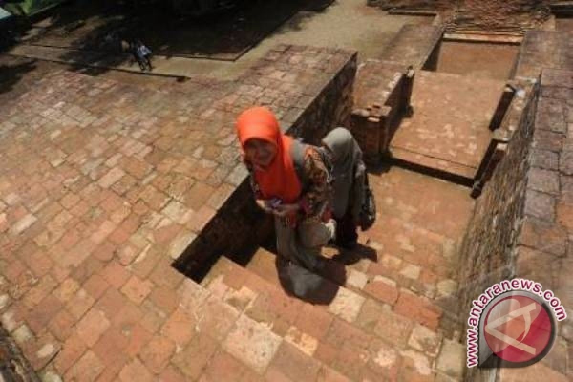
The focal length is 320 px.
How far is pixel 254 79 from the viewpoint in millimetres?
5434

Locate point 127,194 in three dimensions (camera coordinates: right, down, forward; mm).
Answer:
(-2017, 39, 4102)

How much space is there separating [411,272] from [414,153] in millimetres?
3108

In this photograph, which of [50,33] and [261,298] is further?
[50,33]

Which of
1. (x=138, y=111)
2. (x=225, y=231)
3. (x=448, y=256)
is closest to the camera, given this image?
(x=225, y=231)

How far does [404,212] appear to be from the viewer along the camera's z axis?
17.9 ft

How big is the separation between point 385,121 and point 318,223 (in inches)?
141

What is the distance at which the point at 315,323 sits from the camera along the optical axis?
116 inches

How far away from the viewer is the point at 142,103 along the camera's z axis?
5.66 meters

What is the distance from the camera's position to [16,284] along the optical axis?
136 inches

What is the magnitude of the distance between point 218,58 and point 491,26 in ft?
31.7

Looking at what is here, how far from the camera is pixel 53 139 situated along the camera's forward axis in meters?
5.38

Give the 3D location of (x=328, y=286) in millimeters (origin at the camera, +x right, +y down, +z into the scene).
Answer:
(432, 990, 3348)

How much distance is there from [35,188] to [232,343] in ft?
12.5

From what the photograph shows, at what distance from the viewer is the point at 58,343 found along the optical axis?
292 cm

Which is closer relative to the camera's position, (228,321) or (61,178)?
(228,321)

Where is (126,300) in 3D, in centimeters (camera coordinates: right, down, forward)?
(-154, 105, 311)

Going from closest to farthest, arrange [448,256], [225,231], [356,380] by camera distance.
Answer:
[356,380]
[225,231]
[448,256]

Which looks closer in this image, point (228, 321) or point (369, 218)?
point (228, 321)

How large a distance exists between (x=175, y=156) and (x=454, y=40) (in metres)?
11.5

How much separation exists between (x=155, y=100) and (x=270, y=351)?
4.70 meters

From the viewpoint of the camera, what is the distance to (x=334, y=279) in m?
3.67

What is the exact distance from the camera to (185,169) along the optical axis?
13.7ft
